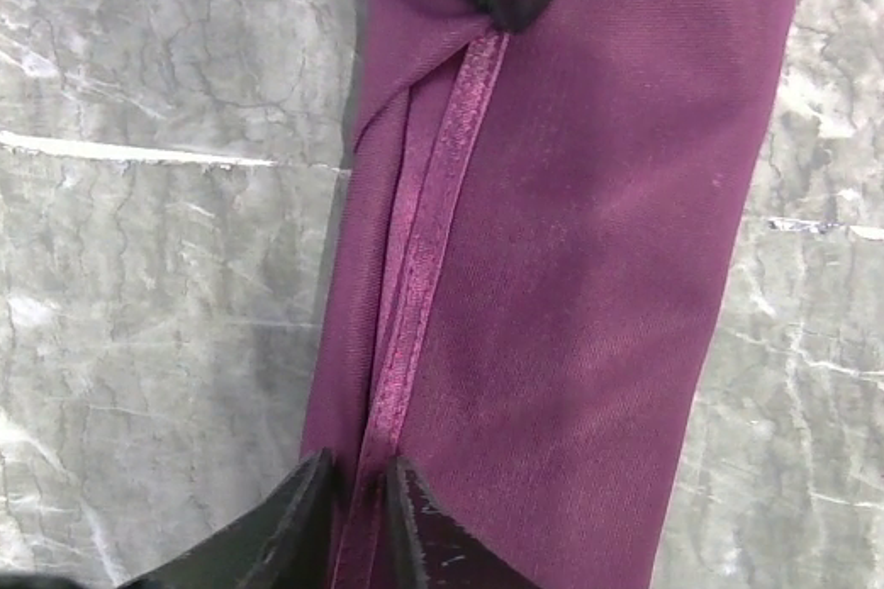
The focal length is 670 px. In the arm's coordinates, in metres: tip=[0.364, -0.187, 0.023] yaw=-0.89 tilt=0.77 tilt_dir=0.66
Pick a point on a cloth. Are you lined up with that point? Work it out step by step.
Cloth: at (552, 177)
Where the gripper would land if it went straight down: (359, 471)
Gap right in the image: about 0.041 m
Gap up in the image: about 0.065 m
Image right, in the arm's axes = (cos(yaw), sin(yaw)) = (cos(-0.89), sin(-0.89)) = (0.629, -0.777)
Image up, in the arm's axes = (-sin(yaw), cos(yaw)) = (0.777, 0.629)
Move = gap right * image right + gap up * image up = 0.041 * (0.629, -0.777) + 0.065 * (0.777, 0.629) = (0.076, 0.009) m
Target = tip + move = (0.364, -0.187) + (0.076, 0.009) = (0.440, -0.178) m
Distance to move = sqrt(0.076^2 + 0.009^2) = 0.077 m
Lined up (within 0.02 m)? 0.077 >= 0.02, so no
